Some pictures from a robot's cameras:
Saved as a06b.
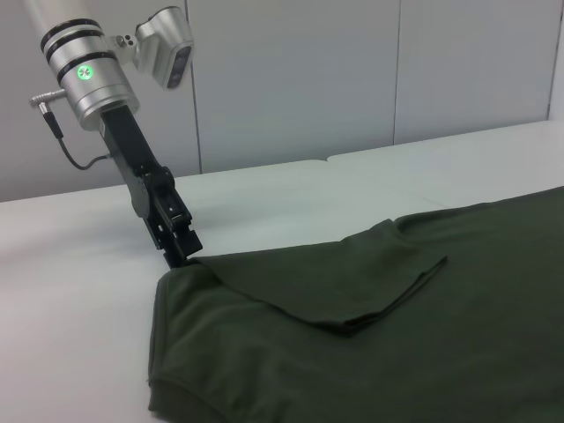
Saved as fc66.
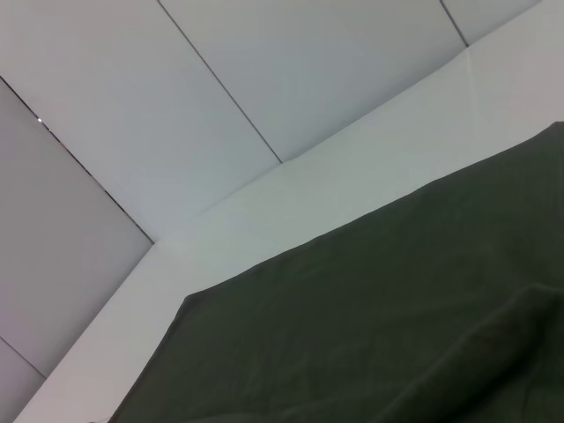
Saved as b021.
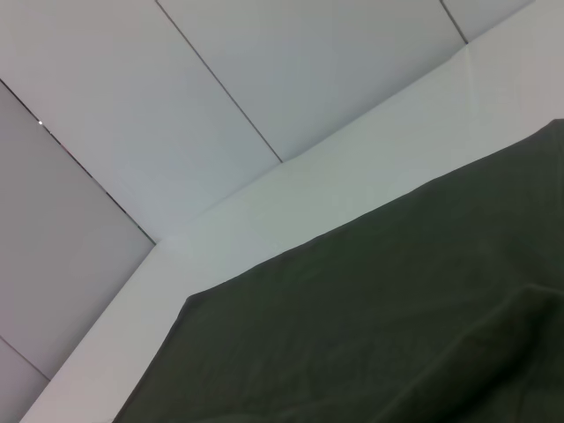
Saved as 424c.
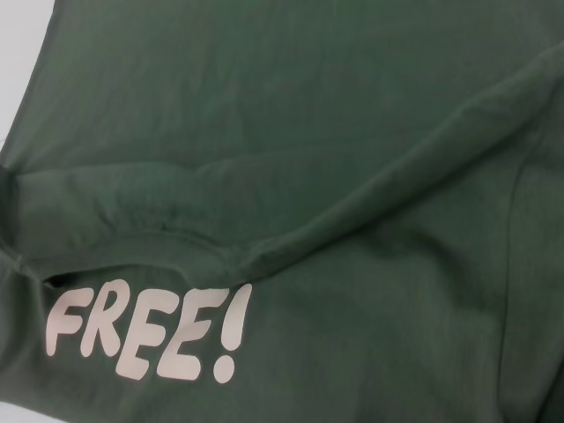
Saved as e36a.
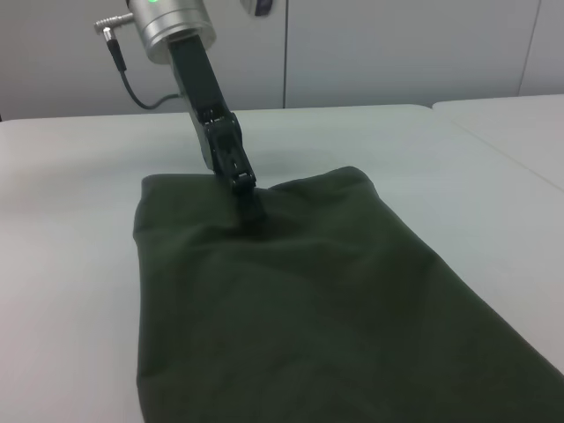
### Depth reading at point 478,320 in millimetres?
353 millimetres

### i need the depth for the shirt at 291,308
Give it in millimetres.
358 millimetres

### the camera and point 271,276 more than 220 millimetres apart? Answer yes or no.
yes

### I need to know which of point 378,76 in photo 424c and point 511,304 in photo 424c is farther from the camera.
point 378,76 in photo 424c

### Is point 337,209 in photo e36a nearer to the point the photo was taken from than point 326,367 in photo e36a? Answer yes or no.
no

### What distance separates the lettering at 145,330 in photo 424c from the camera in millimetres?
315 millimetres

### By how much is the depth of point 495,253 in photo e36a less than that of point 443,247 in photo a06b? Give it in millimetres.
99 millimetres

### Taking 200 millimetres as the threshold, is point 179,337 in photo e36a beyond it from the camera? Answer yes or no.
yes

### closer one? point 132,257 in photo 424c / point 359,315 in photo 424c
point 359,315 in photo 424c

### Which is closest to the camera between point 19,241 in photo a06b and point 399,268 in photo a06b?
point 399,268 in photo a06b

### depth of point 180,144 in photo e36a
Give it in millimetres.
644 millimetres

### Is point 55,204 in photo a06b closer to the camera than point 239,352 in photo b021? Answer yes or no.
no

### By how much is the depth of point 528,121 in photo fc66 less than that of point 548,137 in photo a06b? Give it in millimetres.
513 millimetres

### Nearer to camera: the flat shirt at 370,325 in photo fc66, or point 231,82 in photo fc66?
the flat shirt at 370,325 in photo fc66

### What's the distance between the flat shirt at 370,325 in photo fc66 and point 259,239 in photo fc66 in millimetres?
377 millimetres

